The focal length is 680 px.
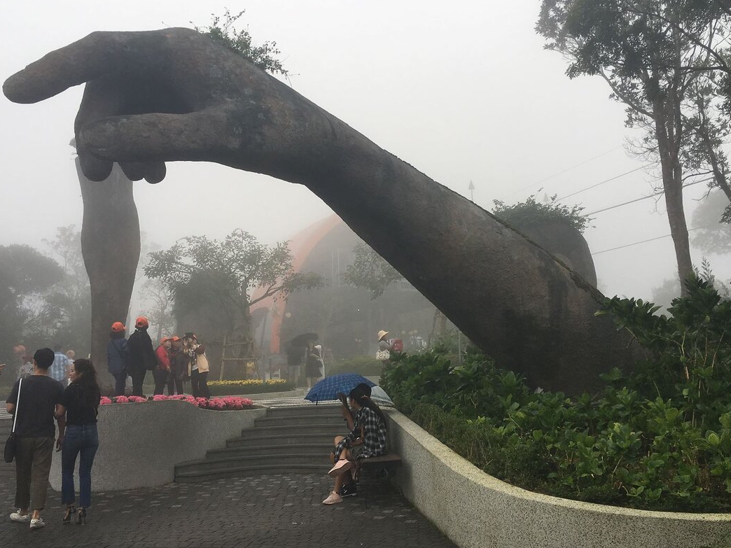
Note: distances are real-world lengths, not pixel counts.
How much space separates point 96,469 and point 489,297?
5867mm

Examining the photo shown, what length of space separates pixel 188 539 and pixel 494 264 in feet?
14.2

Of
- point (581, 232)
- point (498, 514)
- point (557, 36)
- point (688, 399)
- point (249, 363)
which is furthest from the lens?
point (249, 363)

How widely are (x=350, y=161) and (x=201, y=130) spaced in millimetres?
1652

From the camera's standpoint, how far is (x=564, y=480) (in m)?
5.08

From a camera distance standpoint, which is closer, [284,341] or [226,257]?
[226,257]

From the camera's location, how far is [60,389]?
7.30 meters

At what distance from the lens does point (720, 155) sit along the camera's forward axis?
22037mm

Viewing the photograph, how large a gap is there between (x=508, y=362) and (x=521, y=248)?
138cm

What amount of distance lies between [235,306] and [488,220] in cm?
2874

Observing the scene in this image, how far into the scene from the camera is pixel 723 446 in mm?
4920

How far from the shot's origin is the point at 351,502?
790 cm

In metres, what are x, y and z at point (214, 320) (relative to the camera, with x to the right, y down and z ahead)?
(-7.79, 2.39, 35.29)

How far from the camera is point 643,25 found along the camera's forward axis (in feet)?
48.5

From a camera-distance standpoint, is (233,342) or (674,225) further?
(233,342)

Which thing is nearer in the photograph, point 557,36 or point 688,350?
point 688,350

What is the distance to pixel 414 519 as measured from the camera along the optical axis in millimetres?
7014

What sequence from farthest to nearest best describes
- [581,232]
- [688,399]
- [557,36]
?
[557,36] > [581,232] > [688,399]

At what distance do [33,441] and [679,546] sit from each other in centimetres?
606

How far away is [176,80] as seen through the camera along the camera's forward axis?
7412 mm

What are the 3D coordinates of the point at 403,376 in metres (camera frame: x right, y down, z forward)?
(0.61, 1.64, 11.00)

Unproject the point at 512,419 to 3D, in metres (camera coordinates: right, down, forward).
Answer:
(1.37, 1.36, 6.41)

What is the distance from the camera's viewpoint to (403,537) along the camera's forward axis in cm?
632
